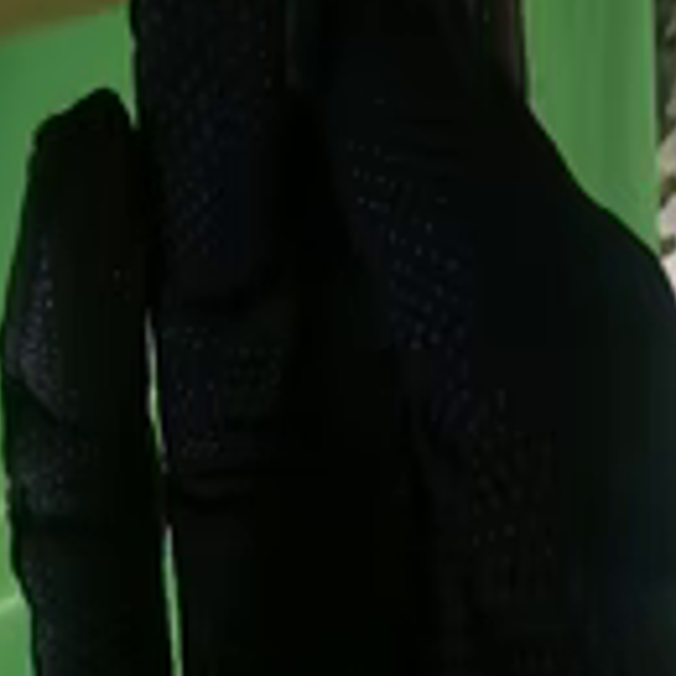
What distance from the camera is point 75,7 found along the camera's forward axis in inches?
12.70

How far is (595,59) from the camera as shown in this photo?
1.259m

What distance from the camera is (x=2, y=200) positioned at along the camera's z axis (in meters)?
1.030

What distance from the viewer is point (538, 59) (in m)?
1.214
